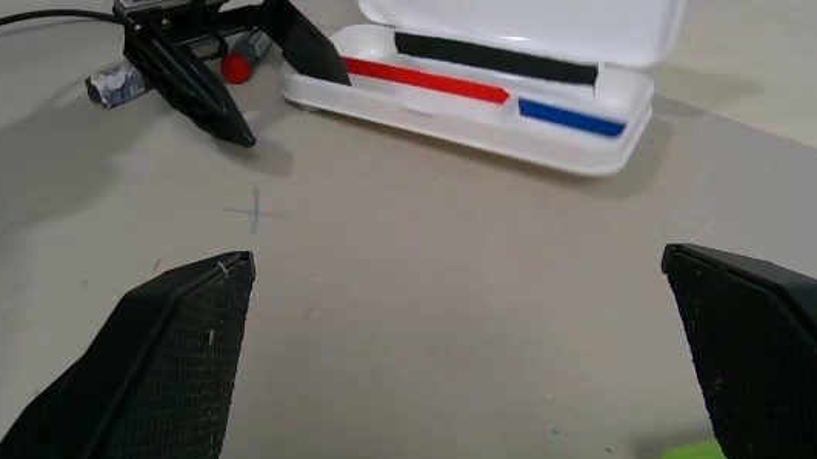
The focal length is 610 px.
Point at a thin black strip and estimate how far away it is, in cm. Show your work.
Pixel: (436, 48)
Endpoints: (396, 41), (596, 77)
Size in pixels = √((596 − 396)² + (77 − 41)²) = 203 px
Real size ≈ 13.4 cm
Depth = focal length × real size ÷ size in pixels = 610 × 13.4 ÷ 203 = 40.3 cm
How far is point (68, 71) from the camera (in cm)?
39.3
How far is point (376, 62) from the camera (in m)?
0.397
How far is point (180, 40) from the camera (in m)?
0.329
